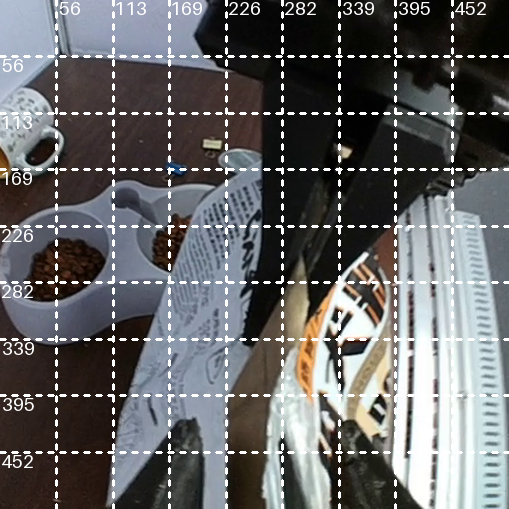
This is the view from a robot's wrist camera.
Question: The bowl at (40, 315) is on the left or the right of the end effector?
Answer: left

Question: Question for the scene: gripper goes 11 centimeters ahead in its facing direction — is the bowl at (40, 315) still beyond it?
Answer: yes

